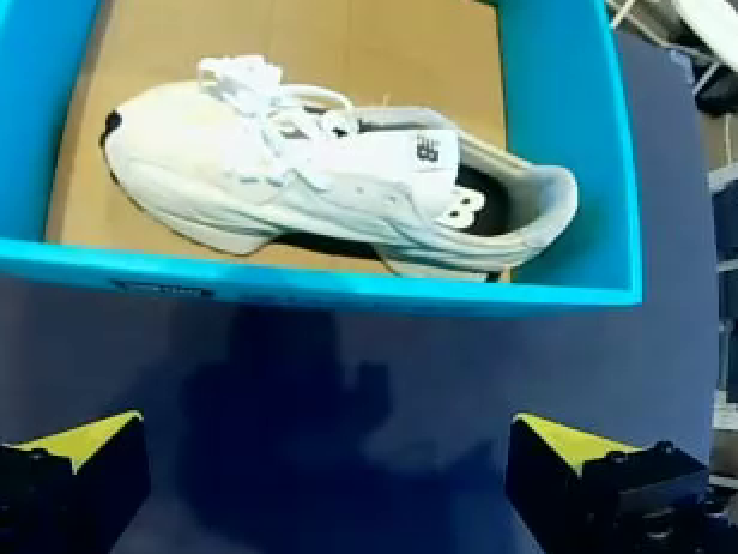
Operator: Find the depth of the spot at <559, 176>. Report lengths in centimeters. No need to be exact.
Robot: about 28 cm
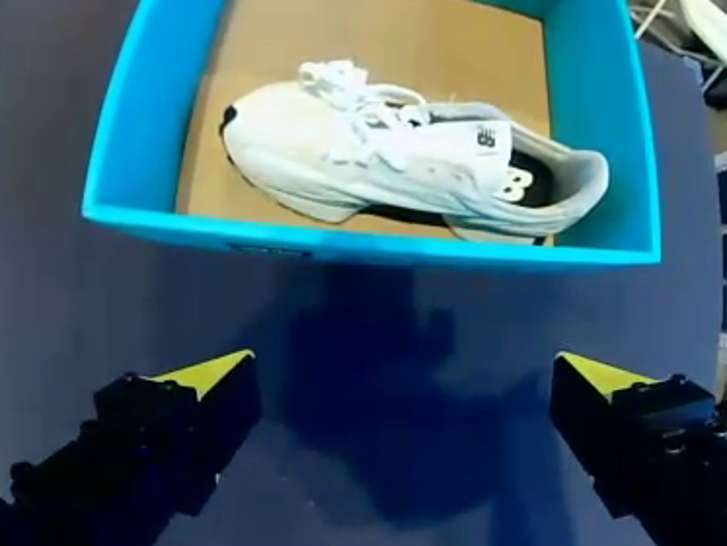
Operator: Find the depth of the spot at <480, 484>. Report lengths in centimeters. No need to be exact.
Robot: about 36 cm
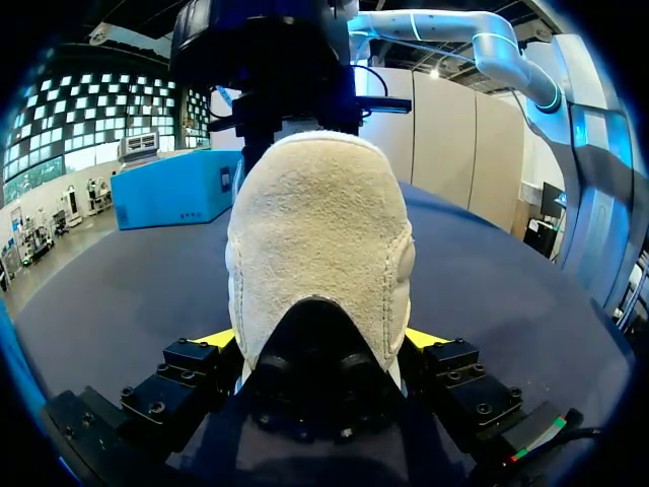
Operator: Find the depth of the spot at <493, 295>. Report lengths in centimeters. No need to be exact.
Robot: about 17 cm
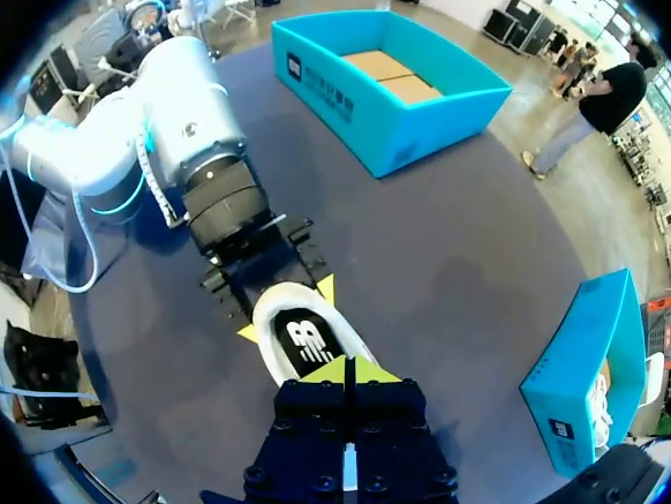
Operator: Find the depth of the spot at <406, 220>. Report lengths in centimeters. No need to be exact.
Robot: about 33 cm
